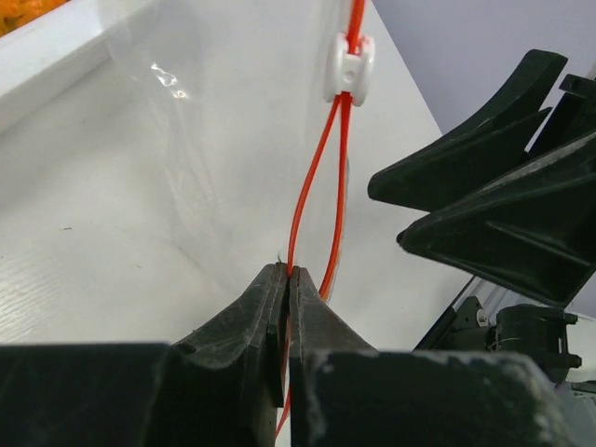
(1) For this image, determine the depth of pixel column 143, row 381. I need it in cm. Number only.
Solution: 3.2
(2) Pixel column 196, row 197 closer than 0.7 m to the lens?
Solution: Yep
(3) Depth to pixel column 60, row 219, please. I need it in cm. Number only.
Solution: 31.8
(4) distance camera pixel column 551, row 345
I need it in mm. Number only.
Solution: 423
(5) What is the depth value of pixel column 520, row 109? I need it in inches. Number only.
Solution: 8.2
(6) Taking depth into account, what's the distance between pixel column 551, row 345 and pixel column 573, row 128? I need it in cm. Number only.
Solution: 31.6
